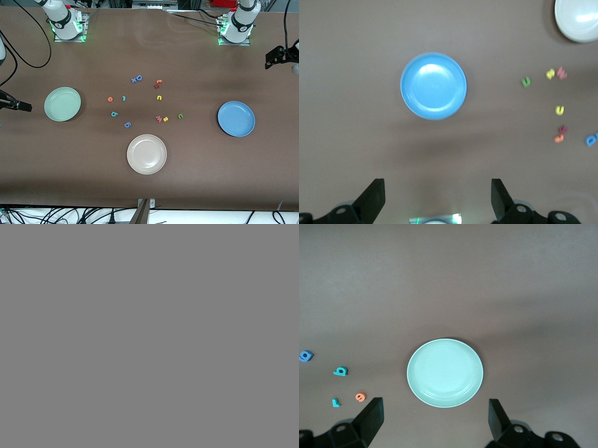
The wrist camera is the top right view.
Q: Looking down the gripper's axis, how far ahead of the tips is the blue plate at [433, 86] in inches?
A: Around 16.1 in
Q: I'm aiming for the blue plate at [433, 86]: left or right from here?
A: Left
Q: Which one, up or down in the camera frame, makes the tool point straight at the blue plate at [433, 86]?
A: Up
